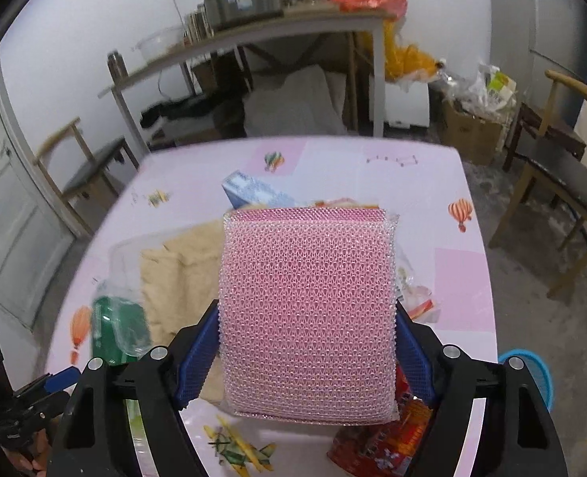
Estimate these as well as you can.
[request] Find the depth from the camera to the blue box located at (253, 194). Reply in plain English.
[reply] The depth is 0.279m.
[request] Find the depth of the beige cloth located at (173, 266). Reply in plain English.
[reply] The depth is 0.141m.
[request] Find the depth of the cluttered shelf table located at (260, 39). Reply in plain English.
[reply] The depth is 0.517m.
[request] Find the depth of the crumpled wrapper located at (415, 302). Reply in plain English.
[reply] The depth is 0.170m.
